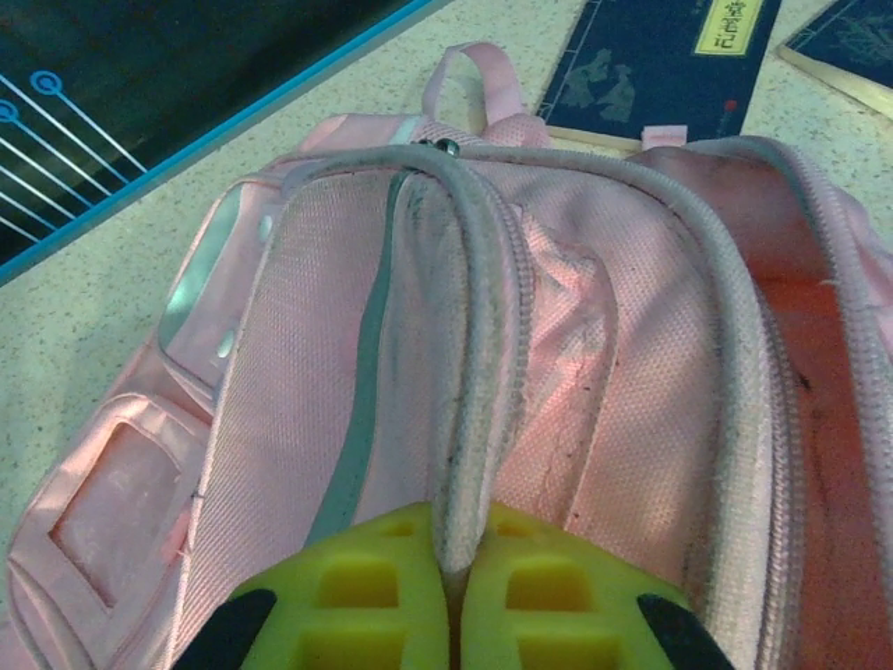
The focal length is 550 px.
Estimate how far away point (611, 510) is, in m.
0.099
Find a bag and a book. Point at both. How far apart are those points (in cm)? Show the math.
Bag: at (634, 352), depth ≈ 10.4 cm
Book: at (643, 63), depth ≈ 36.6 cm
Difference across the image ≈ 21.2 cm
Depth difference = 36.6 − 10.4 = 26.2 cm
Straight-line distance = √(difference across the image² + depth difference²) = √(21.2² + 26.2²) = 33.7 cm
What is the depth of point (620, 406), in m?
0.102
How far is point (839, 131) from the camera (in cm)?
33.0
